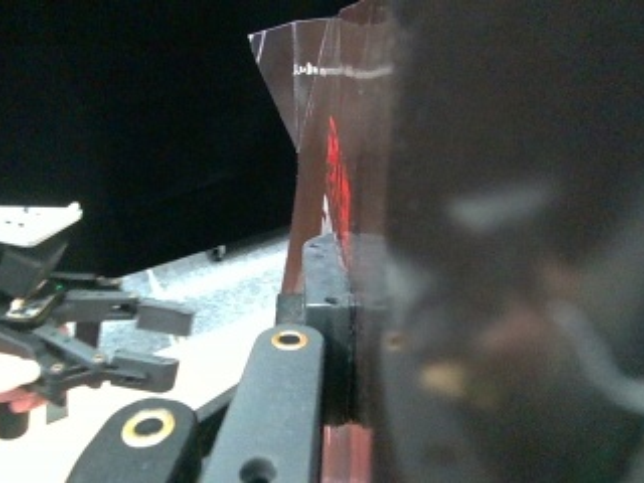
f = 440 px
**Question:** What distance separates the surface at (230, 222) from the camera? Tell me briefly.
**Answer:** Looks like 150.7 cm.

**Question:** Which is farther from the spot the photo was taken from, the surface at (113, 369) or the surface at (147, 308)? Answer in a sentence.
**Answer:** The surface at (147, 308) is the more distant one.

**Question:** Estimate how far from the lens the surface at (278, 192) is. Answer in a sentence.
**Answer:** The surface at (278, 192) sits about 154.4 cm away.

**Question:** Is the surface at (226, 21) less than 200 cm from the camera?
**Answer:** Yes

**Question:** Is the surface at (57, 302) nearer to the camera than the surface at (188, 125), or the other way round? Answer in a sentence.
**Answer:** That's the surface at (57, 302).

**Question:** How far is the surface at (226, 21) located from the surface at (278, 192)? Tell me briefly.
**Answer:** About 58.1 cm, straight-line.

